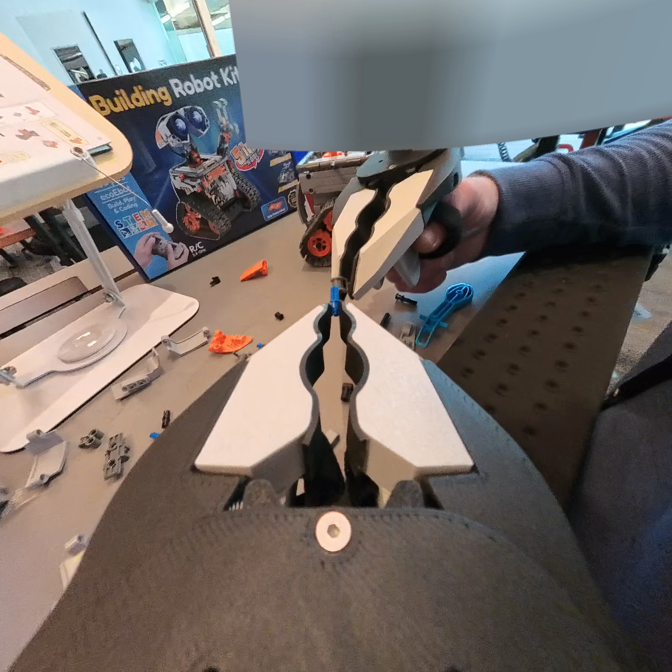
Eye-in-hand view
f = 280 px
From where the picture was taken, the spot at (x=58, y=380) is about 30.3 centimeters away.
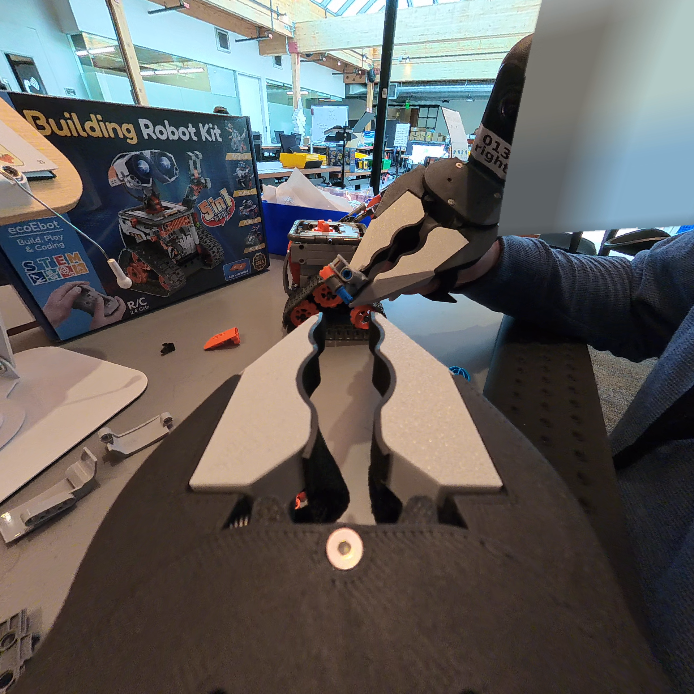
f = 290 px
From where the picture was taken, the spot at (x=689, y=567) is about 15.4 centimeters away.
